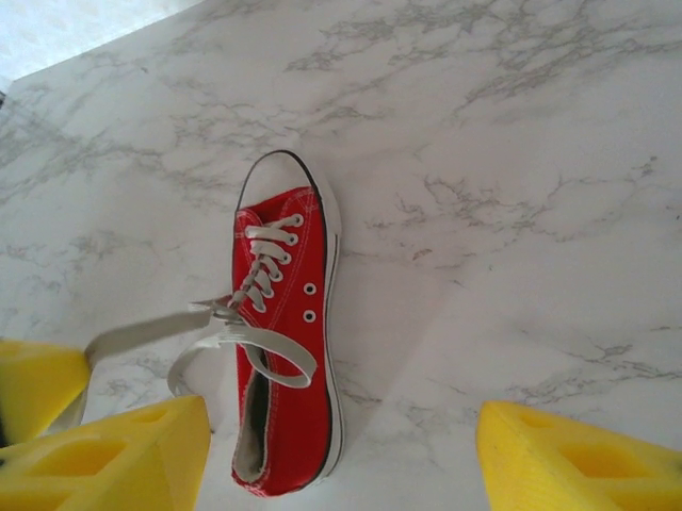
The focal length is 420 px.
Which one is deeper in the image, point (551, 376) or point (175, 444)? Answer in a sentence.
Of point (175, 444) and point (551, 376), the more distant from the viewpoint is point (551, 376).
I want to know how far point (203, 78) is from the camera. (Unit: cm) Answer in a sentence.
Along the camera's viewing axis, point (203, 78) is 48.7cm out.
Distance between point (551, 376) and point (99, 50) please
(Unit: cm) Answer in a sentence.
Between point (551, 376) and point (99, 50), the distance is 71.7cm.
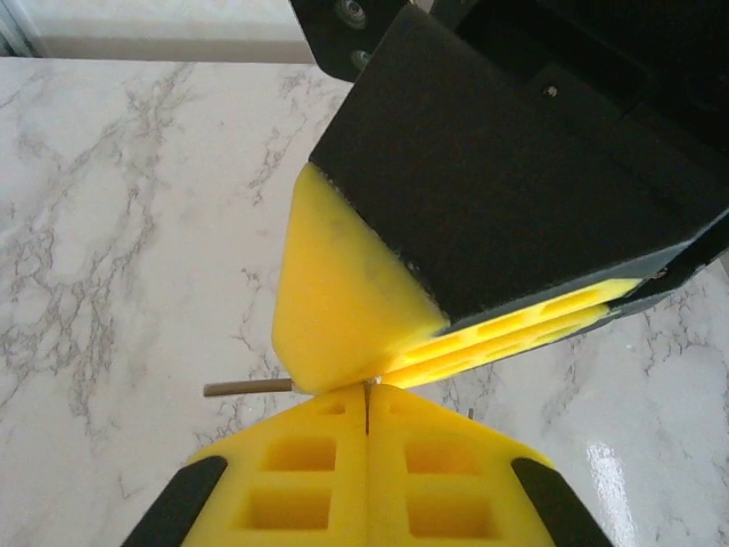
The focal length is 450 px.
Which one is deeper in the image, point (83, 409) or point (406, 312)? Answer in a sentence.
Of point (406, 312) and point (83, 409), the more distant from the viewpoint is point (83, 409).
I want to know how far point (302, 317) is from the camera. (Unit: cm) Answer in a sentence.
Along the camera's viewing axis, point (302, 317) is 7.9cm out.
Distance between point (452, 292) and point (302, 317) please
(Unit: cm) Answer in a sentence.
Between point (452, 292) and point (302, 317), the distance is 3.0cm.
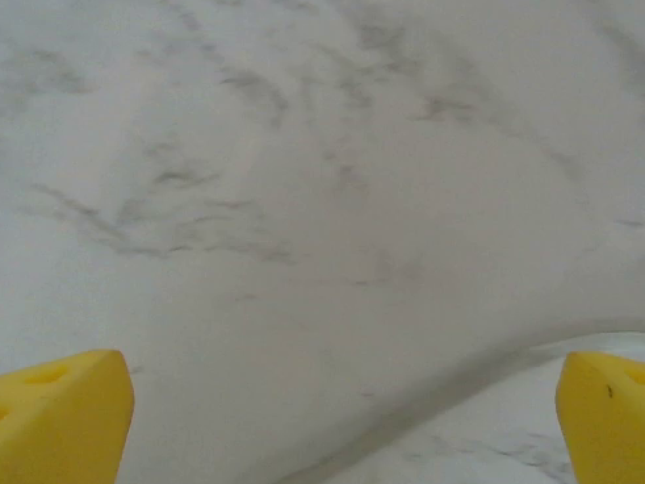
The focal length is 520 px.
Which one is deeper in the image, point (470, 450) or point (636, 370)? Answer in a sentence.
Of point (636, 370) and point (470, 450), the more distant from the viewpoint is point (470, 450).
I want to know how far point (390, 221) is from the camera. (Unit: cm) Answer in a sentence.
Along the camera's viewing axis, point (390, 221) is 18.9cm out.
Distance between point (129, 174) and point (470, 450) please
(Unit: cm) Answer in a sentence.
Between point (129, 174) and point (470, 450), the distance is 15.1cm.
